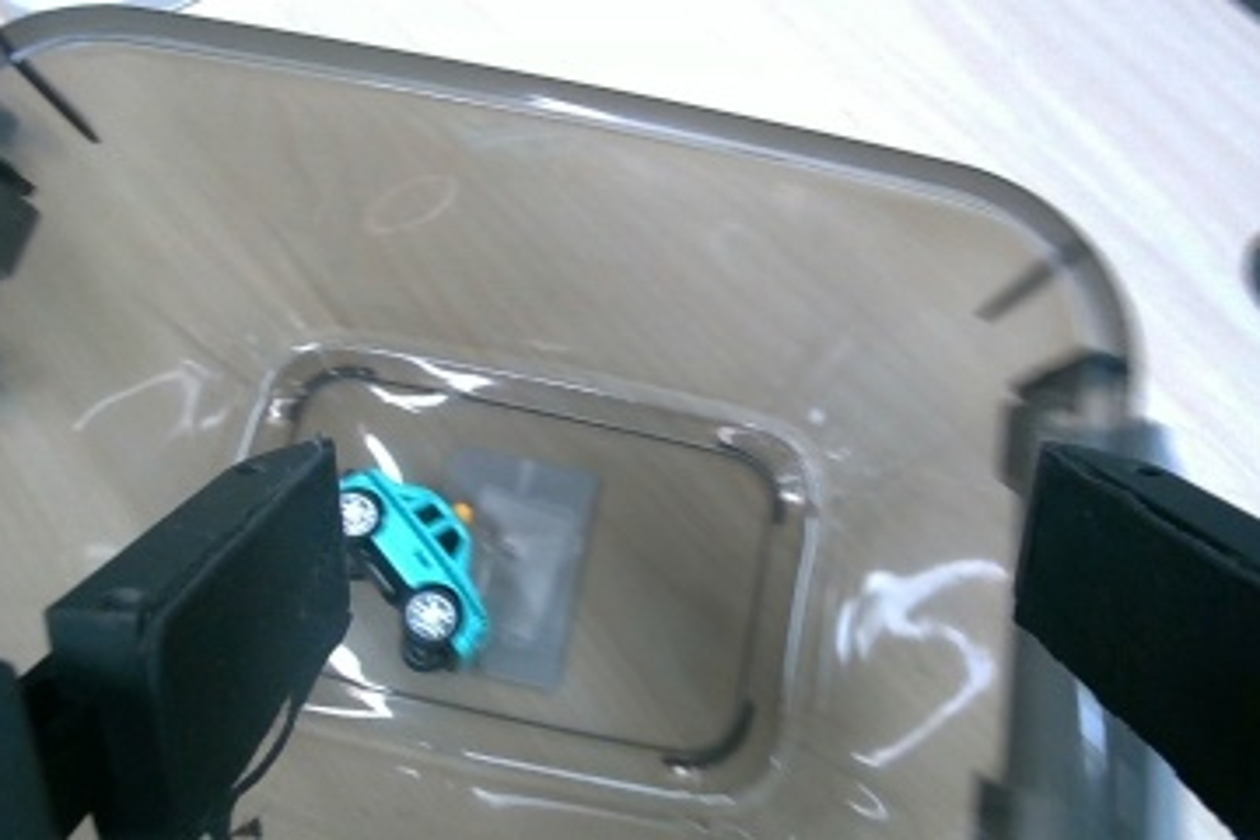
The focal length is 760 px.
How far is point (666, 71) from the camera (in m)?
0.308
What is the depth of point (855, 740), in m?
0.240
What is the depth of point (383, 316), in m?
0.260
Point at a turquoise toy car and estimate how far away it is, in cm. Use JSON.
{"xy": [414, 565], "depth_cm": 21.2}
